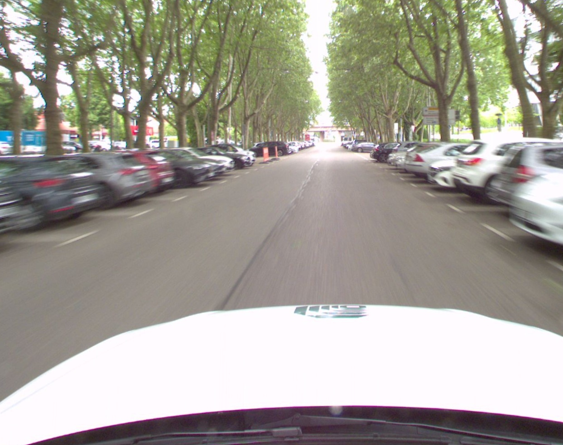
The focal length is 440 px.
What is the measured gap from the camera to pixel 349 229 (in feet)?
24.1

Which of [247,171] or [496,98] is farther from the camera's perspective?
[496,98]

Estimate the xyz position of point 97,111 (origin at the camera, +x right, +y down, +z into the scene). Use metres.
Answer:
(-27.99, -17.02, 68.84)

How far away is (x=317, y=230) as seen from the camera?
737 centimetres

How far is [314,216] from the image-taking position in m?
8.86

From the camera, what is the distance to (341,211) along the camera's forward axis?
29.9 ft

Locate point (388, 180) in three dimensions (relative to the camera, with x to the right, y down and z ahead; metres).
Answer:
(4.04, -1.54, 16.20)

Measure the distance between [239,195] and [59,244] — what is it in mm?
5998

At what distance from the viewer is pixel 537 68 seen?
31.0 m

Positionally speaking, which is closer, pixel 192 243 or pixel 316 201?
pixel 192 243

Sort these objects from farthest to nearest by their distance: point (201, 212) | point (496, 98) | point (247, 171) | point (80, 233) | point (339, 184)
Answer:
point (496, 98), point (247, 171), point (339, 184), point (201, 212), point (80, 233)

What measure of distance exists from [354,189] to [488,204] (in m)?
4.26

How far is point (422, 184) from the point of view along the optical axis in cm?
1460

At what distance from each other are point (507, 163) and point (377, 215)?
282 centimetres

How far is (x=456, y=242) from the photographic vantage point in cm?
626

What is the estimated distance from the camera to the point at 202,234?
7395 millimetres

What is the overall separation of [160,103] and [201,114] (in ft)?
66.7

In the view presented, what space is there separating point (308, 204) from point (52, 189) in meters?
5.07

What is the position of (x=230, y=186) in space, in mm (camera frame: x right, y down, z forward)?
(-1737, -1272, 15715)

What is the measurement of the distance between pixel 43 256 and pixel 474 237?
614 centimetres

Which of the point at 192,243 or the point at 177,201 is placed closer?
the point at 192,243

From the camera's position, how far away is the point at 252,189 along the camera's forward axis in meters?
14.2

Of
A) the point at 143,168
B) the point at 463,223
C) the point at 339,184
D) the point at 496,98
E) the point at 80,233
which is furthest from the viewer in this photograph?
the point at 496,98
